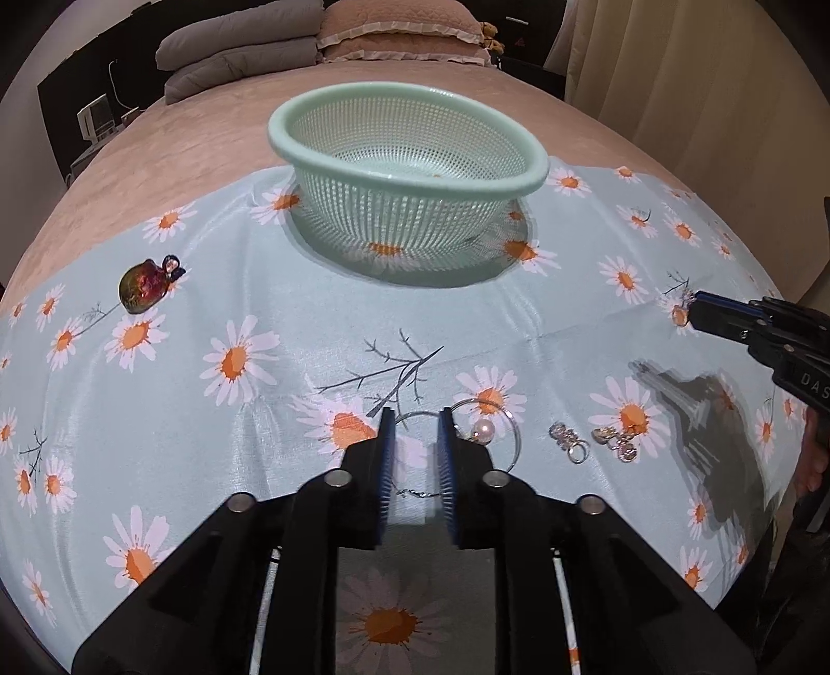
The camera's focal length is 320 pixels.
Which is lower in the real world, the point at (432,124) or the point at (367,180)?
the point at (432,124)
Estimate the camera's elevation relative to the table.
0.150m
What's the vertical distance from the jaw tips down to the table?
0.022m
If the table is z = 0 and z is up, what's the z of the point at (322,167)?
0.075m
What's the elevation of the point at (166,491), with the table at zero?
0.000m
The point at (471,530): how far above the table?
0.068m
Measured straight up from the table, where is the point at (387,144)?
0.019m
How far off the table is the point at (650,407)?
0.000m
